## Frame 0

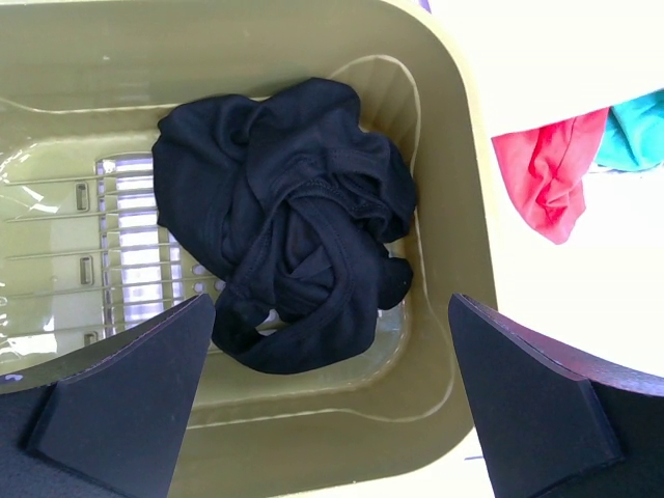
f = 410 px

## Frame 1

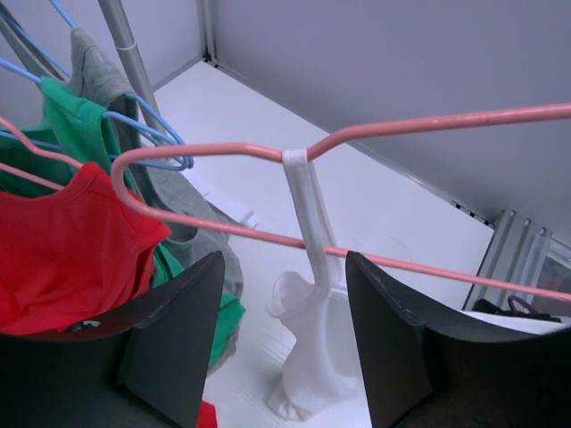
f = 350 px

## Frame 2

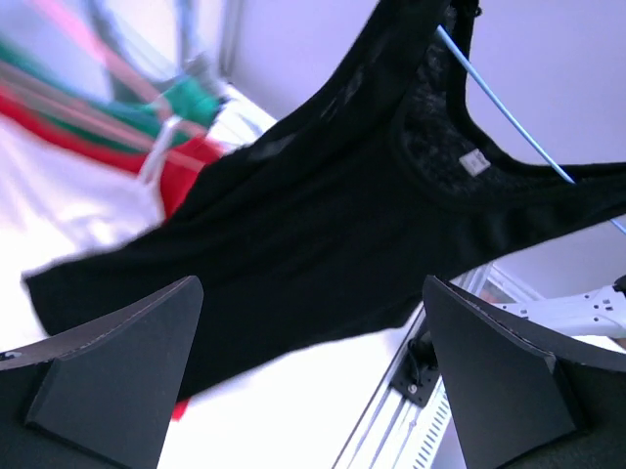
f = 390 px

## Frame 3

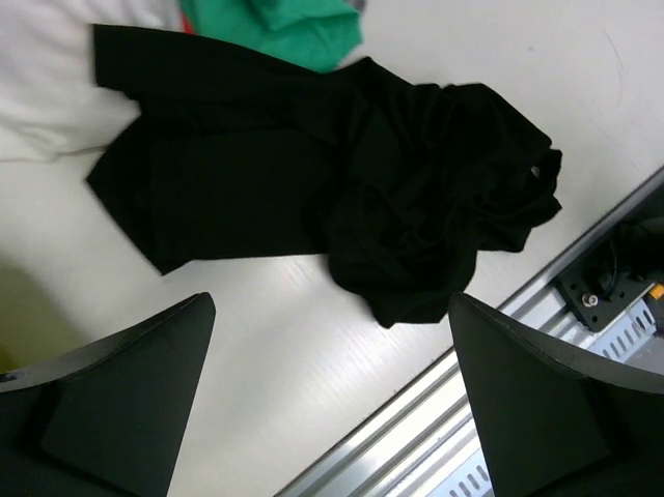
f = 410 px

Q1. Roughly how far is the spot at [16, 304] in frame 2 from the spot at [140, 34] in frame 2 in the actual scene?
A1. Best guess: 20.7 in.

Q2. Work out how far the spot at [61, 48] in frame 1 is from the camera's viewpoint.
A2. Around 21.5 in.

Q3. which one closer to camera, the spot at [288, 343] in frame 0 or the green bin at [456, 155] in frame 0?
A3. The green bin at [456, 155] in frame 0 is nearer the lens.

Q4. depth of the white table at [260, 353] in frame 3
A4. It's about 13.7 in away.

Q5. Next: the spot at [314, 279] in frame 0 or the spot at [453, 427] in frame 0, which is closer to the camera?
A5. That would be the spot at [453, 427] in frame 0.

